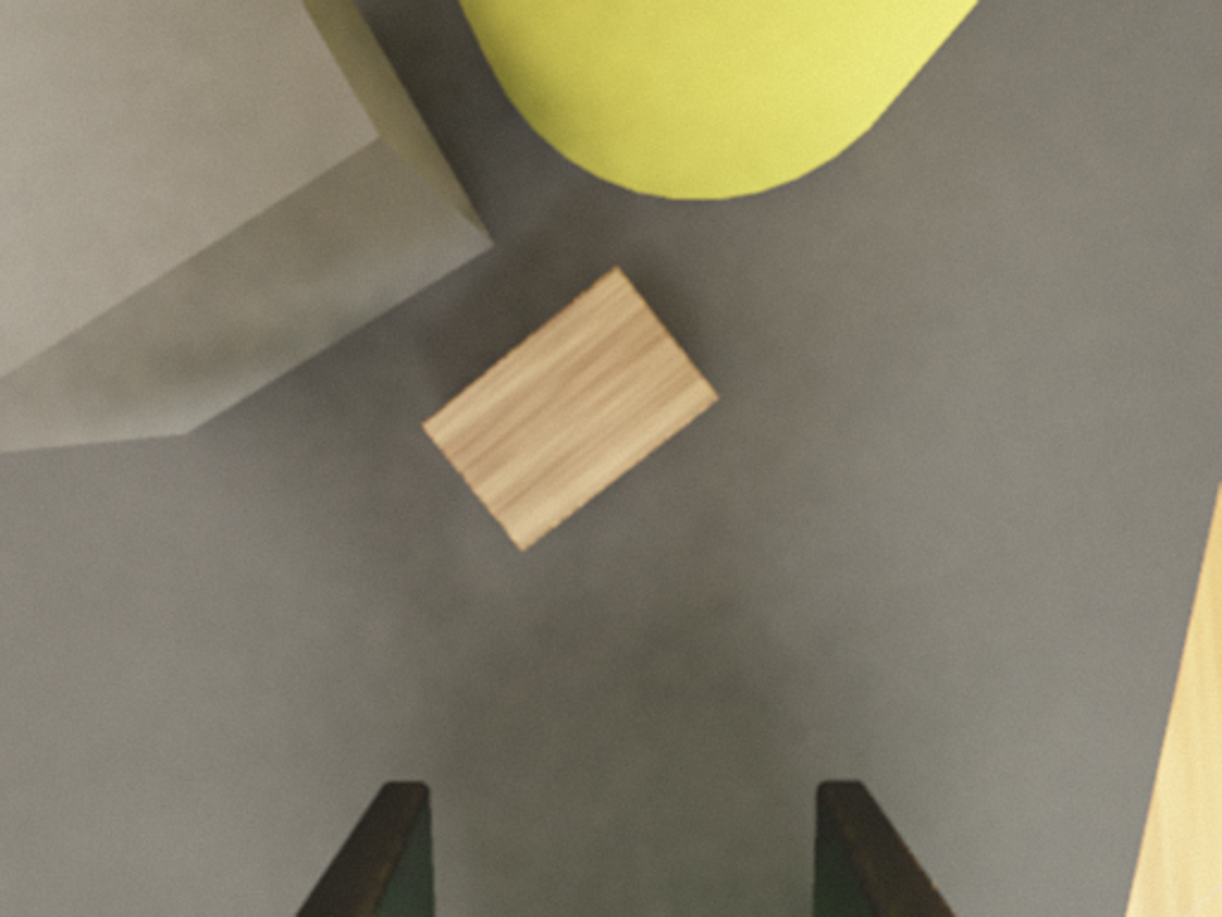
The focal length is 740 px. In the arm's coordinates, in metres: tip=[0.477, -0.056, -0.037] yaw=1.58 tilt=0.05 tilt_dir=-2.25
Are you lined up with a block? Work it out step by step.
Block: pixel (569, 409)
Going straight down, the gripper lands at: (629, 723)
Offset right in the picture: about -0.009 m
Offset up in the picture: about 0.057 m
Picture right, in the arm's axes = (cos(yaw), sin(yaw)) = (cos(1.58), sin(1.58)) = (-0.009, 1.000)
Picture up, in the arm's axes = (-sin(yaw), cos(yaw)) = (-1.000, -0.009)
Move = offset right * picture right + offset up * picture up = -0.009 * (-0.009, 1.000) + 0.057 * (-1.000, -0.009) = (-0.057, -0.010) m
New position = tip + move = (0.477, -0.056) + (-0.057, -0.010) = (0.420, -0.066) m
Length of the move = sqrt((-0.057)^2 + (-0.010)^2) = 0.058 m
Lined up (within 0.02 m)? 0.058 >= 0.02, so no
